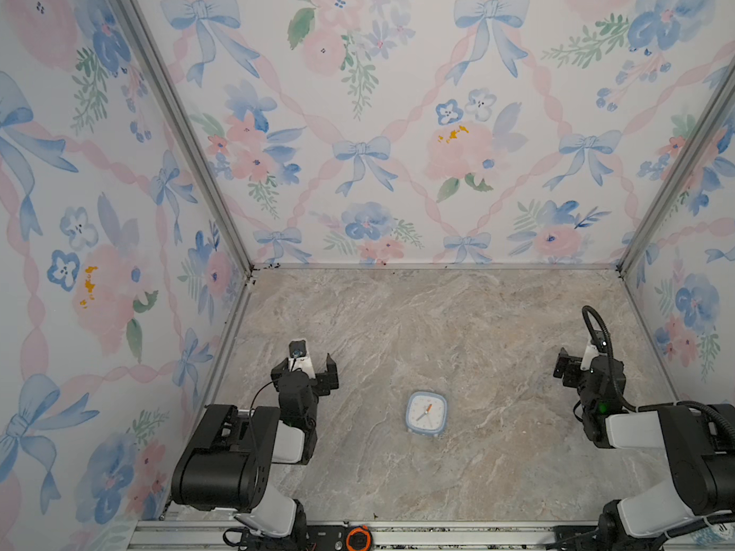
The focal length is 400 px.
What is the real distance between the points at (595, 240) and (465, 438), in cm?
72.8
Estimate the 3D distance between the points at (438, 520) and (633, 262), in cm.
95.0
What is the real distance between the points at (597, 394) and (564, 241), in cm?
59.4
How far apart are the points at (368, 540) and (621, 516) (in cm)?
44.6
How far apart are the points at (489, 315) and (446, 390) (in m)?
0.272
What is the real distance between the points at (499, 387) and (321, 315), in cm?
52.5
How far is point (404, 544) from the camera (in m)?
0.771
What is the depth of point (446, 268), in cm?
125.5
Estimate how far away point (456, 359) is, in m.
1.029
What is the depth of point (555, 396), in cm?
96.5
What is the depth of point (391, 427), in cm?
91.1
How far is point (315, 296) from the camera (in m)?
1.163
